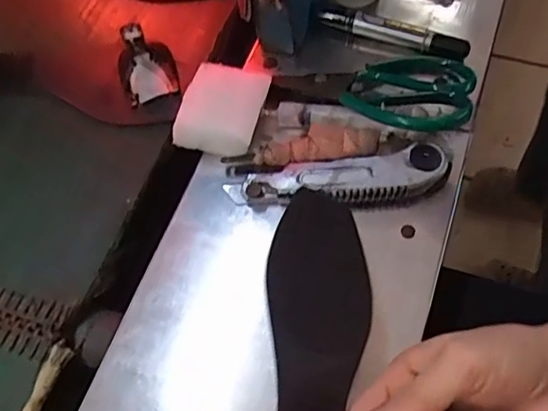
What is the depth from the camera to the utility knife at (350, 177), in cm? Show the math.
Edges: (224, 190), (451, 162)
True span across the line of sight ≈ 17.0 cm
Span in pixels = √((451 − 224)² + (190 − 162)²) = 229 px
Focal length ≈ 570 px
Depth = focal length × true span / span in pixels = 570 × 17.0 / 229 = 42.3 cm
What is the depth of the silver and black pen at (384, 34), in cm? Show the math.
Edges: (317, 12), (469, 53)
True span across the line of sight ≈ 13.4 cm
Span in pixels = √((469 − 317)² + (53 − 12)²) = 157 px
Depth = focal length × true span / span in pixels = 570 × 13.4 / 157 = 48.6 cm
